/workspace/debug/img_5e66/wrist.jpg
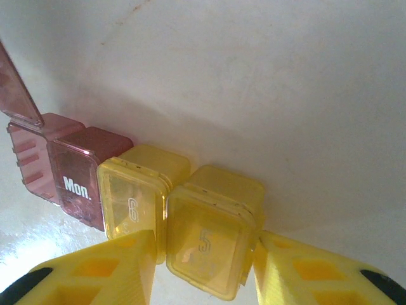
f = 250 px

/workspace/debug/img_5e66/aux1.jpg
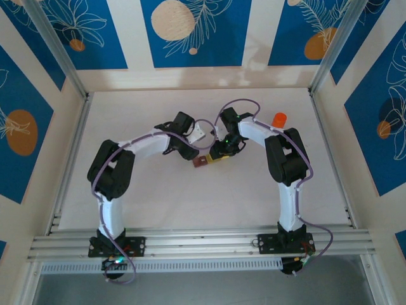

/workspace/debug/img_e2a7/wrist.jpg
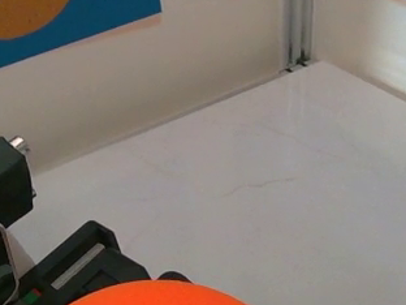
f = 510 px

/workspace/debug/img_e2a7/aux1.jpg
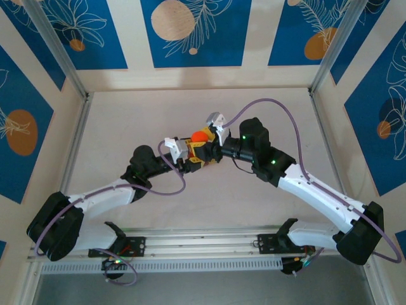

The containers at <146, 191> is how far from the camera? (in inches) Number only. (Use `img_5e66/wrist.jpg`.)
3.2
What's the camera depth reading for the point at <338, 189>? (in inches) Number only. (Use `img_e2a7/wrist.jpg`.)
23.5
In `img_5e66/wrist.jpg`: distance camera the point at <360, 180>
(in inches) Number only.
3.0
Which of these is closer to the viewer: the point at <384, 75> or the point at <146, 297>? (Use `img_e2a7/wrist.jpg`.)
point at <146, 297>
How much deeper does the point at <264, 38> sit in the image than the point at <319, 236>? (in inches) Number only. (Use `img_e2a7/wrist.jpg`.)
13.0
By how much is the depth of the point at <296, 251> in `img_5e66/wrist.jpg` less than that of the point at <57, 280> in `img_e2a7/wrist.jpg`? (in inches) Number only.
3.1
